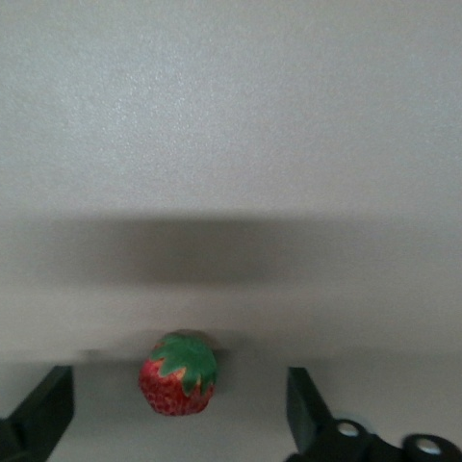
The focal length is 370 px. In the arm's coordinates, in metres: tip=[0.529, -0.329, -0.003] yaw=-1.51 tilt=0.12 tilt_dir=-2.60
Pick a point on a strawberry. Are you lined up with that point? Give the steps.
Strawberry: at (178, 372)
Where the gripper would land: (180, 376)
Error right in the picture ≈ 0.000 m
Error up in the picture ≈ 0.014 m
Picture right, in the arm's axes = (cos(yaw), sin(yaw)) = (cos(-1.51), sin(-1.51)) = (0.061, -0.998)
Picture up, in the arm's axes = (-sin(yaw), cos(yaw)) = (0.998, 0.061)
Move = error right × picture right + error up × picture up = 0.000 × (0.061, -0.998) + 0.014 × (0.998, 0.061) = (0.014, 0.001) m
Target = tip + move = (0.529, -0.329) + (0.014, 0.001) = (0.543, -0.328) m
Distance to move = √(0.014² + 0.001²) = 0.014 m
Lined up (within 0.02 m)? 0.014 < 0.02, so yes
